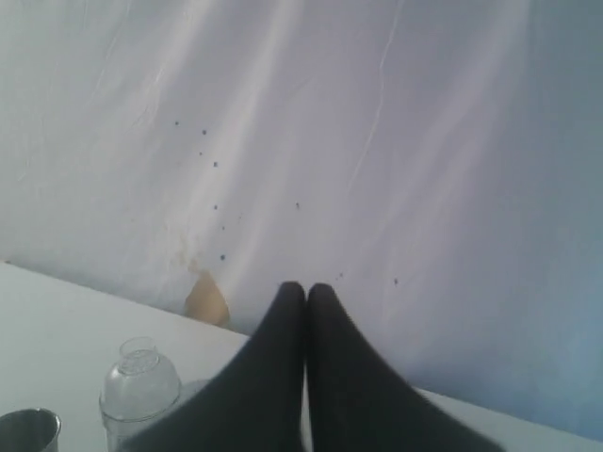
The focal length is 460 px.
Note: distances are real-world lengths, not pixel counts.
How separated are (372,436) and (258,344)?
1.33 inches

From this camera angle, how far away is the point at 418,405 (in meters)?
0.067

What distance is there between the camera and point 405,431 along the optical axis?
5.9 cm

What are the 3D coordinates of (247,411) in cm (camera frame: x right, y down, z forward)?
(-0.7, 2.8, 6.4)

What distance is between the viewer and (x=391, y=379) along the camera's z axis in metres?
0.074

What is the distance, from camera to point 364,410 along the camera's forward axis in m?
0.066

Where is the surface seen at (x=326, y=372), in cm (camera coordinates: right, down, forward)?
(0.4, 2.8, 7.9)

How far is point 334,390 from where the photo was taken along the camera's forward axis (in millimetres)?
72

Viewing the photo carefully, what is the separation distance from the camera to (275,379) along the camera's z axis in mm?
74

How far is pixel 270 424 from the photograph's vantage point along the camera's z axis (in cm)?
6.2

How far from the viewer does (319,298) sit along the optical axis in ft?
0.344

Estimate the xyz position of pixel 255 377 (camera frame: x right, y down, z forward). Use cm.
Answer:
(-0.7, 2.8, 7.5)

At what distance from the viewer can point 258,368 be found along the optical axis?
0.253 ft
